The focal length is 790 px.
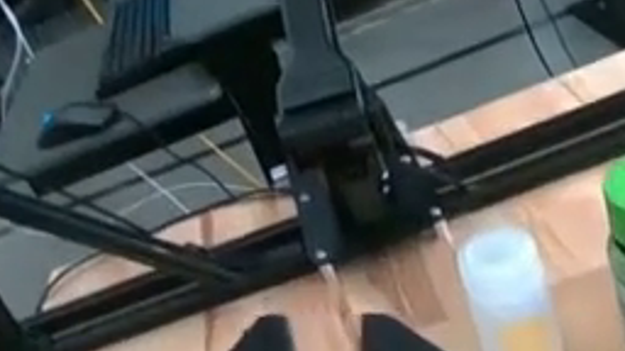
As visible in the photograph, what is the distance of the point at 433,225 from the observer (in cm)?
69.6

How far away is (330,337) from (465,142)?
0.28 m

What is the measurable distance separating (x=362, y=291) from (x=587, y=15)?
2.52 m

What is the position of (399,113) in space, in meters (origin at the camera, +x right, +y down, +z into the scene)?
(0.295, -0.213, 2.788)

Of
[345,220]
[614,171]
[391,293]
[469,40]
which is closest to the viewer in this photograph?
[614,171]

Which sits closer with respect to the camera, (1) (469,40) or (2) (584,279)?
(2) (584,279)

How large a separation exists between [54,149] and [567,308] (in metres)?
0.80

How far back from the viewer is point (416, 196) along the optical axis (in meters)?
0.71

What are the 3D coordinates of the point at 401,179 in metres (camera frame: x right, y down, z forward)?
(0.079, 0.004, 0.721)

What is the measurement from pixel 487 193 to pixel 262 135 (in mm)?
350

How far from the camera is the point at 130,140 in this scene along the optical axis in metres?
1.01

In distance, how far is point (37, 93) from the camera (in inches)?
49.72

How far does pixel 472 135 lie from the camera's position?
2.692 feet

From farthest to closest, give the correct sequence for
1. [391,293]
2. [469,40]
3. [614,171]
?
[469,40] → [391,293] → [614,171]

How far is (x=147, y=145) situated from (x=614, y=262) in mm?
812

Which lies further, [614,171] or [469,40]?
[469,40]

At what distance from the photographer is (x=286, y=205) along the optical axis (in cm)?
82.1

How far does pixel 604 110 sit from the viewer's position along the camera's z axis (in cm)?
75.7

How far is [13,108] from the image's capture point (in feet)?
4.11

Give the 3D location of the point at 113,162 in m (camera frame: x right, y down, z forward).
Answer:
(-0.260, -0.017, 1.019)

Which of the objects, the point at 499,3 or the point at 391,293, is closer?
the point at 391,293

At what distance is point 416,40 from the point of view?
10.789ft

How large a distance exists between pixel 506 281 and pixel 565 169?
424 millimetres
